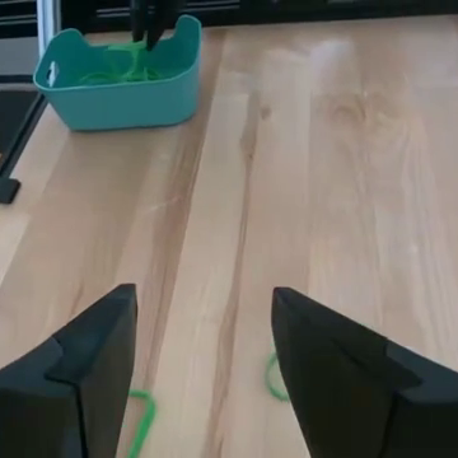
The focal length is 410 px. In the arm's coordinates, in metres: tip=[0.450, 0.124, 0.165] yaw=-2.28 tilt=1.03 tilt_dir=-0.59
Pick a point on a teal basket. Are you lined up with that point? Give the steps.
Teal basket: at (98, 106)
Spot straight below the gripper: (246, 434)
Gap right in the image ≈ -0.099 m
Gap up in the image ≈ 0.268 m
Image right, in the arm's axes = (cos(yaw), sin(yaw)) = (cos(-2.28), sin(-2.28)) = (-0.651, -0.759)
Image up, in the arm's axes = (-sin(yaw), cos(yaw)) = (0.759, -0.651)
Move = gap right * image right + gap up * image up = -0.099 * (-0.651, -0.759) + 0.268 * (0.759, -0.651) = (0.268, -0.099) m
New position = tip + move = (0.450, 0.124) + (0.268, -0.099) = (0.718, 0.025) m
Length of the move = sqrt(0.268^2 + (-0.099)^2) = 0.286 m
Lined up (within 0.02 m)? 0.286 >= 0.02, so no
